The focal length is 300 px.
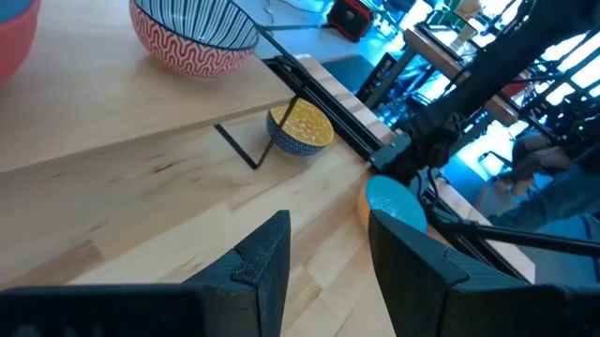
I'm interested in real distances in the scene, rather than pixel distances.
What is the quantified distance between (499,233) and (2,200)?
0.690 m

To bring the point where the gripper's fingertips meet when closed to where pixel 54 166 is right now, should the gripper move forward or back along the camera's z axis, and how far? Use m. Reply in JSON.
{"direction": "forward", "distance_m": 0.088}

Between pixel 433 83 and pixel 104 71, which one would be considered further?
pixel 433 83

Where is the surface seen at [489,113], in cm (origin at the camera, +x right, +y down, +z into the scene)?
(113.2, -34.9, 181.9)

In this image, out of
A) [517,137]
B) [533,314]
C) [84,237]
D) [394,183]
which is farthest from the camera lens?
[517,137]

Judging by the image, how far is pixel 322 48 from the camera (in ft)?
11.667

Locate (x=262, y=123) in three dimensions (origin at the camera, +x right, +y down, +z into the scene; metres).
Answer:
(-0.076, -0.091, 0.574)

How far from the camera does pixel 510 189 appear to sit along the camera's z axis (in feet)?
11.188

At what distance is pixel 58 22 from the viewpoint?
0.279 m

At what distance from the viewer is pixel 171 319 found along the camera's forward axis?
36mm

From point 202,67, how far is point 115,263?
0.216 meters

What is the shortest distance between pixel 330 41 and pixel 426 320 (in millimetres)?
4129

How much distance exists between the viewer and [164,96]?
0.914ft

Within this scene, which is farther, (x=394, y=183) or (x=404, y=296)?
(x=394, y=183)

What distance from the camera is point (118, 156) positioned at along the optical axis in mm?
387

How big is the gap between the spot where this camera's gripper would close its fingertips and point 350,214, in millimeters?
421

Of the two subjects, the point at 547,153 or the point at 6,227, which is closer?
the point at 6,227

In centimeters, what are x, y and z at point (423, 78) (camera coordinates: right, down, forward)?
(138.8, -107.4, 347.4)

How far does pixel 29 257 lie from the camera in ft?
0.909

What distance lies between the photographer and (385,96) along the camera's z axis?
2.868 meters

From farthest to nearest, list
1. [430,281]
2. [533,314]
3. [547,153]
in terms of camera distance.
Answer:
1. [547,153]
2. [430,281]
3. [533,314]

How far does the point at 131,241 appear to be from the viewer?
1.078ft

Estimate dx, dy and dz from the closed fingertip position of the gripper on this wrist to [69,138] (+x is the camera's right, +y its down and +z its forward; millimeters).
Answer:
(-172, -42, 100)

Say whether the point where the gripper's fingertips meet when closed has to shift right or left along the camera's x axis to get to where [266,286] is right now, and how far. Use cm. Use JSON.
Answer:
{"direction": "left", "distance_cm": 1.8}

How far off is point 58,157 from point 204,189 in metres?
0.225

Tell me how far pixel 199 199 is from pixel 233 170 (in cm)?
8.0

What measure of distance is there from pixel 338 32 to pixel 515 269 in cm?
415.4
